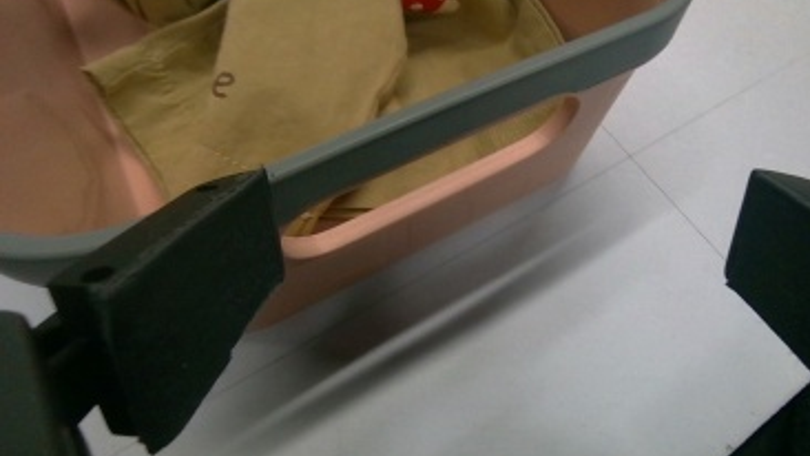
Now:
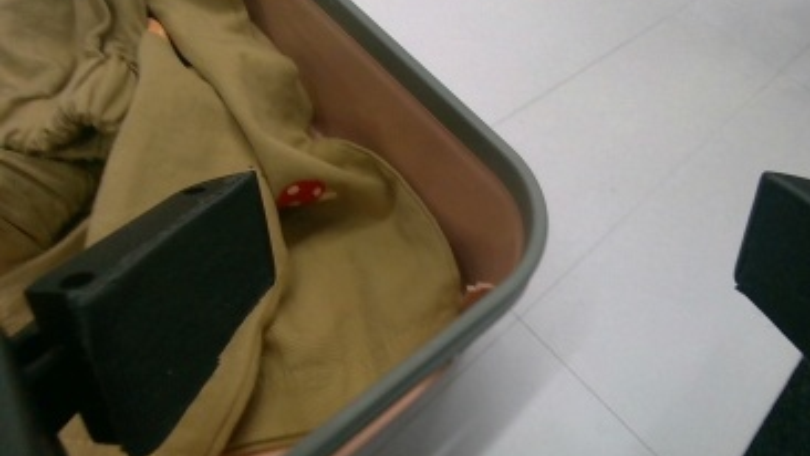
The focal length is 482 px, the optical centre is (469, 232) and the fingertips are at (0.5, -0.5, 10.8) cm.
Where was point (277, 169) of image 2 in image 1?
out of view
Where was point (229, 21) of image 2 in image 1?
out of view
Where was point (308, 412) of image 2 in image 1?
[411, 185]
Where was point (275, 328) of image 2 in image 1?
[390, 108]
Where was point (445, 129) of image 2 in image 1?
out of view
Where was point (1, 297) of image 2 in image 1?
[158, 48]
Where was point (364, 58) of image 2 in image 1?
out of view
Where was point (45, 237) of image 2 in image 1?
[195, 2]
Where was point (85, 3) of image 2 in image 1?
out of view
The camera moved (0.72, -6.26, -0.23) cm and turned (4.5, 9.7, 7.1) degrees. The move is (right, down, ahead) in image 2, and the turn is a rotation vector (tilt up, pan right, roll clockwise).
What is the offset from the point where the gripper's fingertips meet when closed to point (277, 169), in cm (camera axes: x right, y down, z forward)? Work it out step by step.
Match in image 1: out of view, so can't triangulate
Estimated depth: about 19.2 cm
Right of the camera = (x - centre x) * depth / focal length = (277 - 469) * 19.2 / 482 = -7.6 cm
Down from the camera = (y - centre y) * depth / focal length = (169 - 232) * 19.2 / 482 = -2.5 cm
From the fingertips = (right, down, depth) - fingertips = (-7.6, -2.5, 19.2) - (0.5, -0.5, 10.8) = (-8.1, -2.0, 8.4) cm
If I closed now, would that point be between the fingertips? no
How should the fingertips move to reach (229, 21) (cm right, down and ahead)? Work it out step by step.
Match in image 1: out of view, so can't triangulate
Estimated depth: about 22.2 cm
Right of the camera: about -11.2 cm
Down from the camera: about -9.9 cm
From the fingertips = (right, down, depth) - fingertips = (-11.2, -9.9, 22.2) - (0.5, -0.5, 10.8) = (-11.7, -9.4, 11.4) cm
If I closed now, would that point be between the fingertips? no
